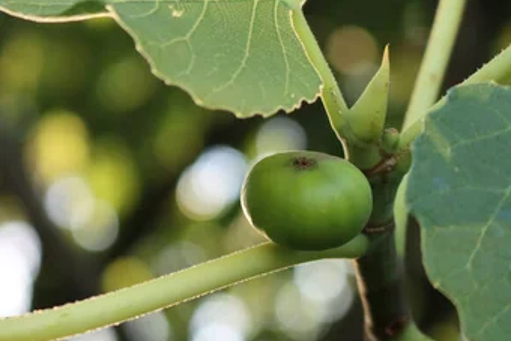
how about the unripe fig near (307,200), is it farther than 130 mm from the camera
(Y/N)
Y
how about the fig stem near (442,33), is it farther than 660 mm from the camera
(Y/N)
N
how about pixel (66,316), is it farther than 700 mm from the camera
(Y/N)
N
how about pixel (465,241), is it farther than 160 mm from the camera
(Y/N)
Y
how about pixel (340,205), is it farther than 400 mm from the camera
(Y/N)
N
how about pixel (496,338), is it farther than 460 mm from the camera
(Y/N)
N
